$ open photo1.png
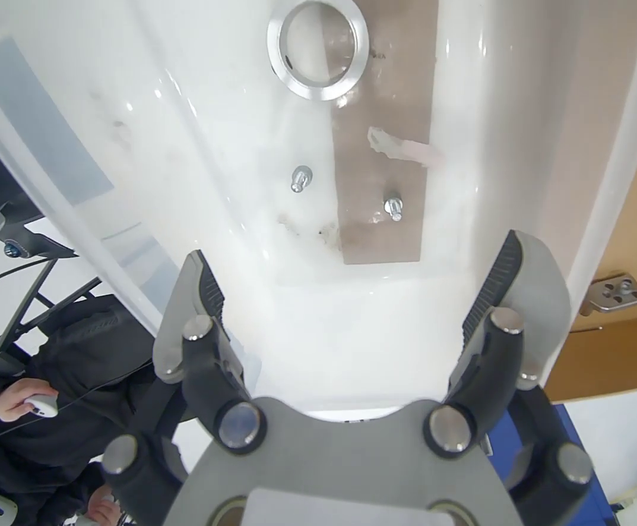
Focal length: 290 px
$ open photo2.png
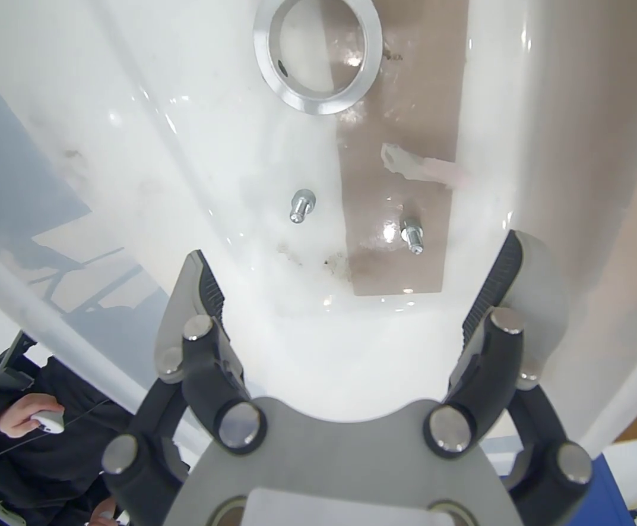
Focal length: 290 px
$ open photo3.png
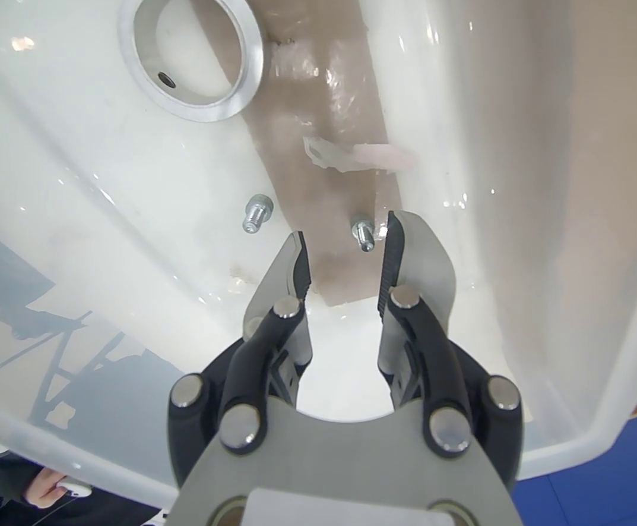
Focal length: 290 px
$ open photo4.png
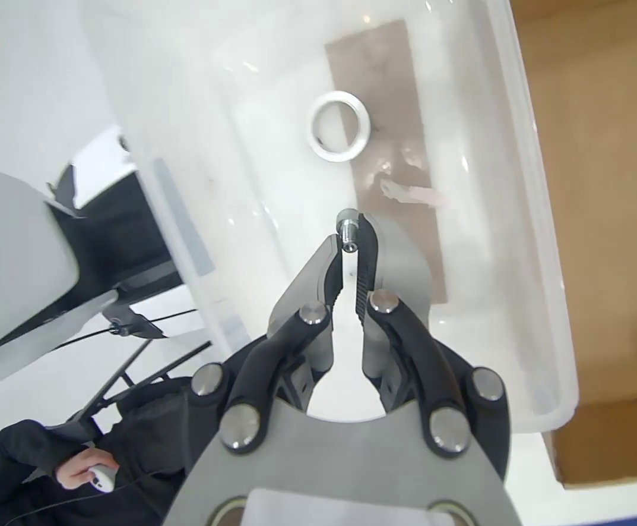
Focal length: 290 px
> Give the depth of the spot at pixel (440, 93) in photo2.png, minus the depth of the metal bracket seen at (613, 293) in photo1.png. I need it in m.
-0.096 m.
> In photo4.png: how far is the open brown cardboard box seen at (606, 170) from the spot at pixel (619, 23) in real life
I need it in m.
~0.089 m.
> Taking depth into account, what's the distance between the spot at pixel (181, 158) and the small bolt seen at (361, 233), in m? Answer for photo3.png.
~0.094 m.
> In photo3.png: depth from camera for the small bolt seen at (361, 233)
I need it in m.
~0.143 m.
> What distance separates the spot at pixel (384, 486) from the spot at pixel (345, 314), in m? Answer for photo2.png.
~0.172 m.
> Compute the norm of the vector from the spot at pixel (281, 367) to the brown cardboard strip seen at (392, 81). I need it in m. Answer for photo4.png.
~0.202 m.
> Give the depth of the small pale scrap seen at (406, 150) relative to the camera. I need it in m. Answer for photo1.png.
~0.170 m.
